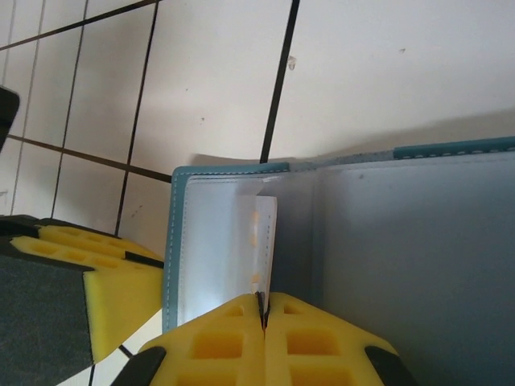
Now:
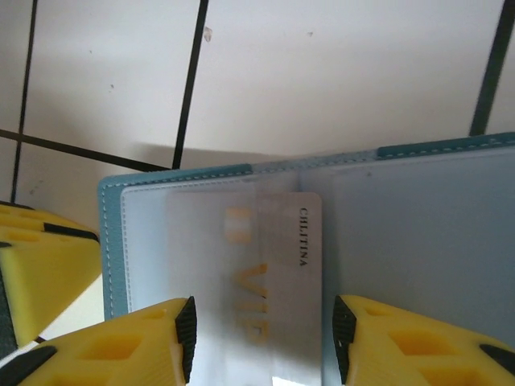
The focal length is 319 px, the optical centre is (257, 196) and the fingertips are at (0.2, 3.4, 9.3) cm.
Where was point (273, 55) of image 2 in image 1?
[359, 77]
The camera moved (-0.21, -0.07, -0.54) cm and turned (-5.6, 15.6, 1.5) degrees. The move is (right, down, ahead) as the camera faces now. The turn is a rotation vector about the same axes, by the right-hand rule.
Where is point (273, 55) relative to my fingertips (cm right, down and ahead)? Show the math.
Same point in image 1: (359, 77)
Lens distortion: small
With the camera's turn undone = (359, 77) rotated by (5.6, -15.6, -1.5) degrees = (268, 45)
Shift in y = 45 - 55 = -10 px
Pixels from centre = 45 - 196 = -151 px
Depth = (focal length · move down - pixels from centre · move ahead) / shift = (319 · (-0.07) - (-151) · (-0.54)) / (-10) = (-22.33 - 81.54) / (-10) = -103.87 / (-10) = 10.4 cm
Right of the camera = (x - centre x) · depth / focal length = (273 - 257) · 10.4 / 319 = 0.5 cm
Down from the camera = (y - centre y) · depth / focal length = (55 - 196) · 10.4 / 319 = -4.6 cm
Offset = (right, down, depth) - fingertips = (0.5, -4.6, 10.4) - (0.2, 3.4, 9.3) = (0.3, -8.0, 1.1) cm
If I closed now, would that point be between the fingertips? no
